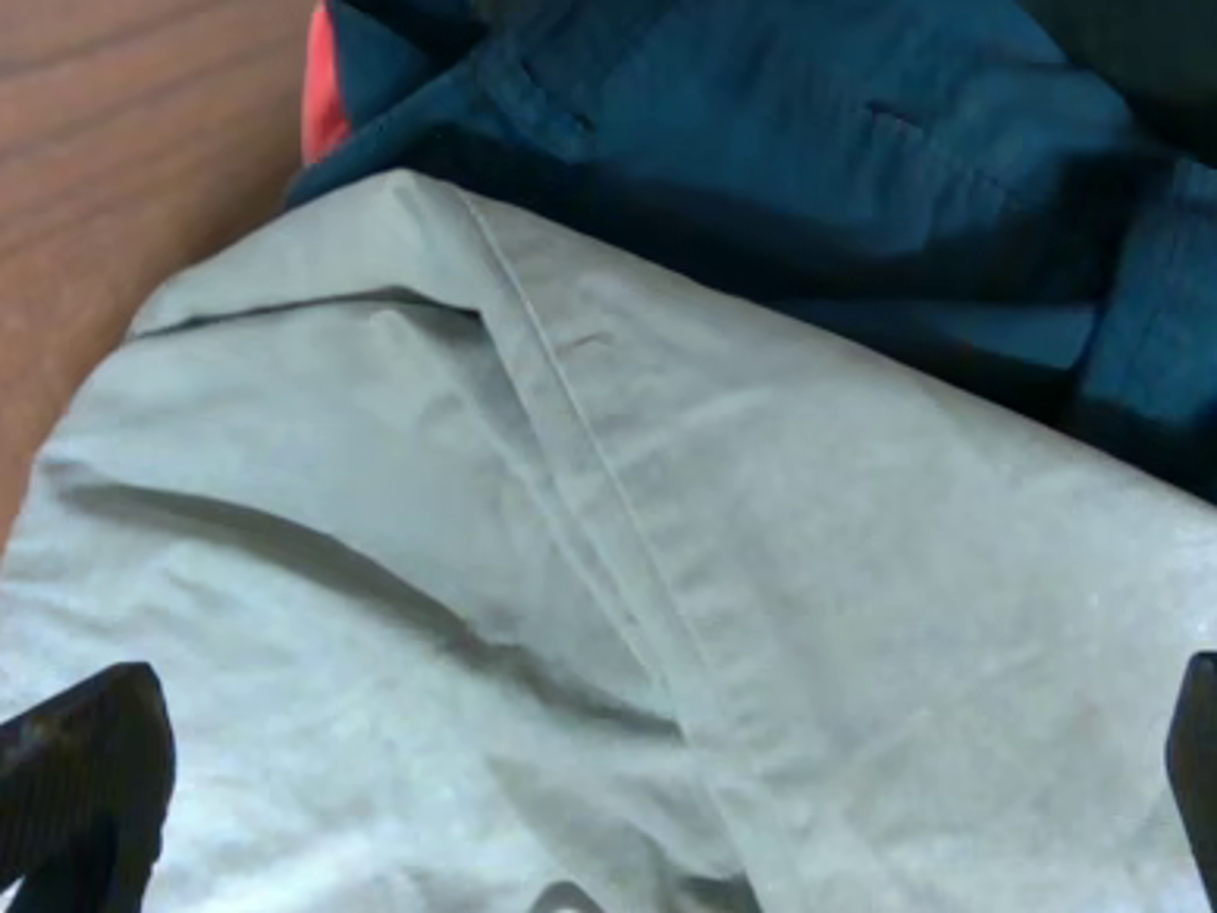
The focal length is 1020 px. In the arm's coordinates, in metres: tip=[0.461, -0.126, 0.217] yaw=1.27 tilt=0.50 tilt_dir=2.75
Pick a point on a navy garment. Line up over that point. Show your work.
Navy garment: at (675, 48)
Going straight down, the gripper lands at: (634, 571)
Error right in the image ≈ 0.010 m
Error up in the image ≈ 0.131 m
Image right, in the arm's axes = (cos(yaw), sin(yaw)) = (cos(1.27), sin(1.27)) = (0.296, 0.955)
Image up, in the arm's axes = (-sin(yaw), cos(yaw)) = (-0.955, 0.296)
Move = error right × image right + error up × image up = 0.010 × (0.296, 0.955) + 0.131 × (-0.955, 0.296) = (-0.122, 0.048) m
Target = tip + move = (0.461, -0.126) + (-0.122, 0.048) = (0.339, -0.078) m
Distance to move = √((-0.122)² + 0.048²) = 0.131 m
Lined up already (within 0.02 m)? 0.131 ≥ 0.02, so no
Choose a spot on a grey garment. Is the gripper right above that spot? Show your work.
Grey garment: at (666, 638)
Going straight down, the gripper lands at: (634, 571)
Error right in the image ≈ 0.007 m
Error up in the image ≈ -0.016 m
Image right, in the arm's axes = (cos(yaw), sin(yaw)) = (cos(1.27), sin(1.27)) = (0.296, 0.955)
Image up, in the arm's axes = (-sin(yaw), cos(yaw)) = (-0.955, 0.296)
Move = error right × image right + error up × image up = 0.007 × (0.296, 0.955) + (-0.016) × (-0.955, 0.296) = (0.017, 0.002) m
Target = tip + move = (0.461, -0.126) + (0.017, 0.002) = (0.478, -0.124) m
Distance to move = √(0.017² + 0.002²) = 0.017 m
Lined up (within 0.02 m)? 0.017 < 0.02, so yes
